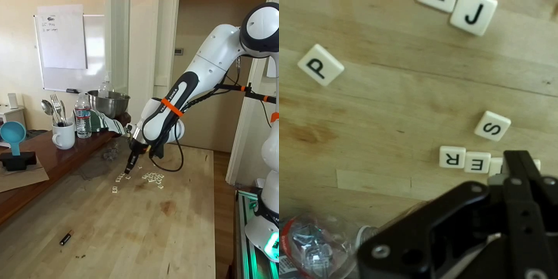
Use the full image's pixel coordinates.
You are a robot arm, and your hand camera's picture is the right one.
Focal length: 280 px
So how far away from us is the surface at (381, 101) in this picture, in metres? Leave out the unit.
0.187
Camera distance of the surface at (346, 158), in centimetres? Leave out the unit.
22.5
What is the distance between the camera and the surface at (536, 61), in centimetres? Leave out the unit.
15.4
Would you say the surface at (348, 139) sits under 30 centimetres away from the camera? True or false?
true
